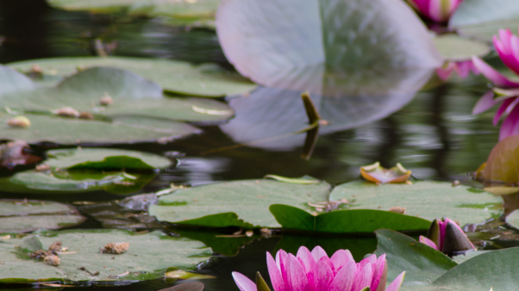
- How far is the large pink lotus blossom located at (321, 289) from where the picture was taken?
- 95.6 cm
